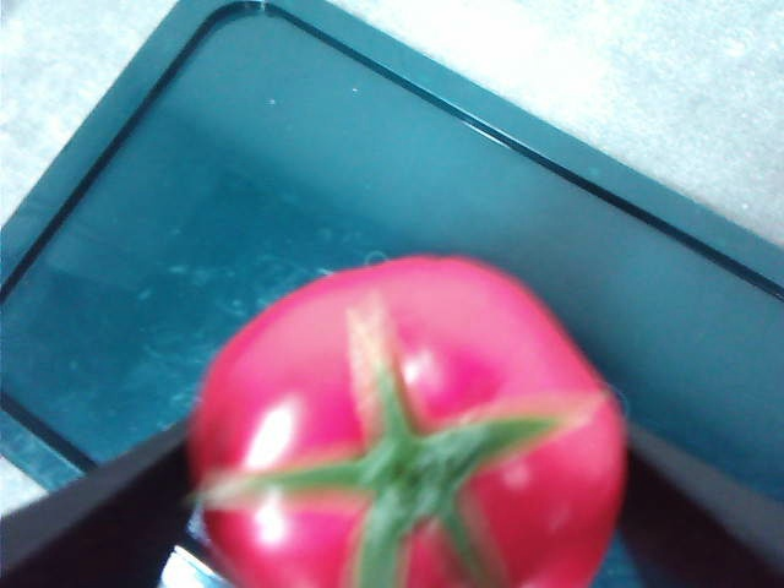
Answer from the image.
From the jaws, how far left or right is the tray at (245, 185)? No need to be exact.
5 cm left
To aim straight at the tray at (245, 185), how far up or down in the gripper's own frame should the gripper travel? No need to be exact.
4 cm up
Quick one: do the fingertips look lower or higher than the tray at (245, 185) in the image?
Lower
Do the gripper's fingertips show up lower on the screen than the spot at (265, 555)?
No
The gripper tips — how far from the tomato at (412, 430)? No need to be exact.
About 4 cm
